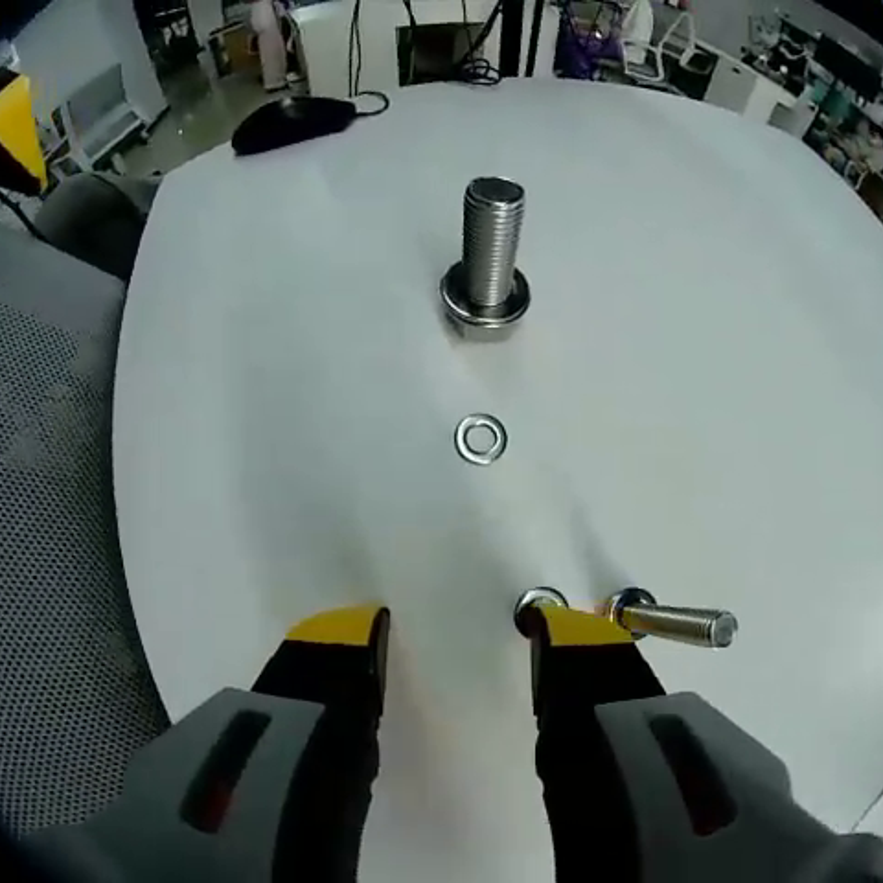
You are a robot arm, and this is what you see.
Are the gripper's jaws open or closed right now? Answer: Open
How broad is the small washer @ (481, 442)? Answer: approximately 20 mm
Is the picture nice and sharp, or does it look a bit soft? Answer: It looks a bit soft, with smeared fine detail and a curved wide-angle view.
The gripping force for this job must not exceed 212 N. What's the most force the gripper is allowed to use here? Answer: 212 N
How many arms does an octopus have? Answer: An octopus has eight arms.
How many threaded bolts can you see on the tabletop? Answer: Two
